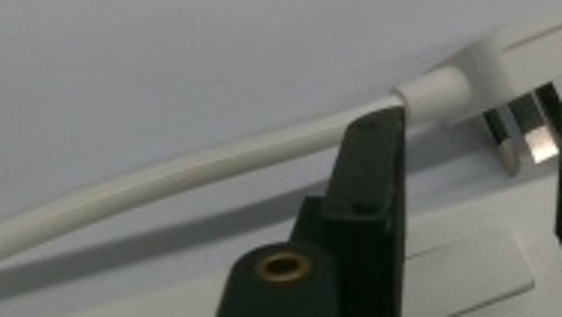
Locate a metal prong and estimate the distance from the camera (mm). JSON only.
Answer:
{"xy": [527, 134], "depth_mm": 155}

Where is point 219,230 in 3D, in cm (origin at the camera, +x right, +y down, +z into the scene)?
(-1.3, 1.7, 16.1)

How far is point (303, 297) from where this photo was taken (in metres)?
0.067

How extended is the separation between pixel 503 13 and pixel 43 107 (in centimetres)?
13.5

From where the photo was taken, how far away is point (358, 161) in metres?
0.087

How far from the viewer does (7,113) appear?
7.11 inches

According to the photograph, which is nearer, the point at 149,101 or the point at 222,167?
the point at 222,167

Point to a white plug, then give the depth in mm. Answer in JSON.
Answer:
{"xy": [518, 61], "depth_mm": 144}

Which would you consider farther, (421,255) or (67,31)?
(67,31)

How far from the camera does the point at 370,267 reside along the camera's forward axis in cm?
7.6

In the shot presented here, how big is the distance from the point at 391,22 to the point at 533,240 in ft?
0.304

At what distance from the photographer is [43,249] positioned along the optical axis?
0.160 m

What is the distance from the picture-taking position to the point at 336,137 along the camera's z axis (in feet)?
0.477

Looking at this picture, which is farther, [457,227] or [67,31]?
[67,31]

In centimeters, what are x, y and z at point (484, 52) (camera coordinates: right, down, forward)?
(4.7, -2.4, 14.5)

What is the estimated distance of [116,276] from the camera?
0.156 meters

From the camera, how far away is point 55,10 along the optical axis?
200 millimetres

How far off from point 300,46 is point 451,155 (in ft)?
0.181

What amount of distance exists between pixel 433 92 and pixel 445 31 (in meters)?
0.053
